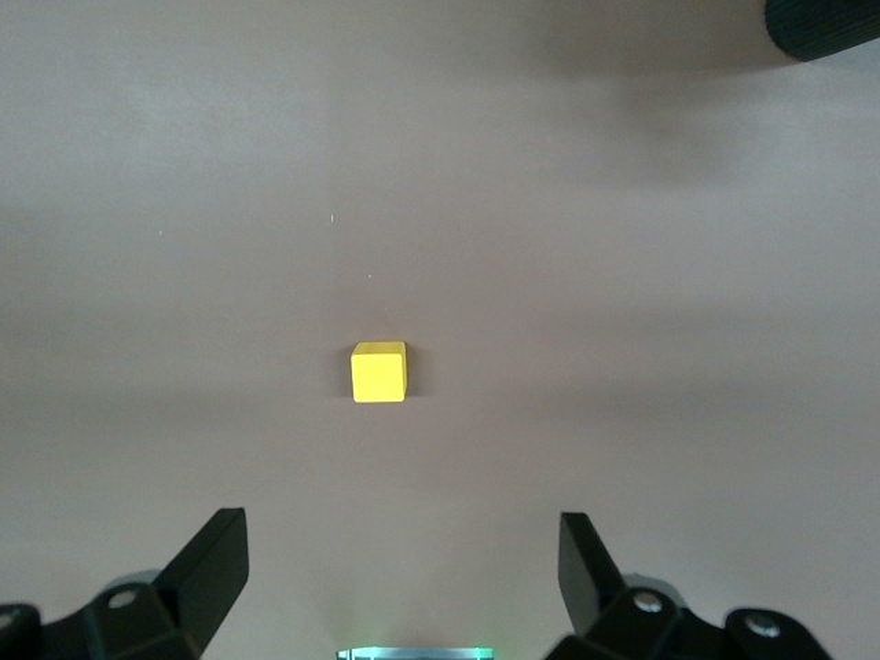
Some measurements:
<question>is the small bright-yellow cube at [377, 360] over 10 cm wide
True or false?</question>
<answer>false</answer>
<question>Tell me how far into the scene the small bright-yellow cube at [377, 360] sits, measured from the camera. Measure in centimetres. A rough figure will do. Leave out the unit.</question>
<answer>51</answer>
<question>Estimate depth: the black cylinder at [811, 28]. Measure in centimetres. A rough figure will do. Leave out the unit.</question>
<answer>43</answer>
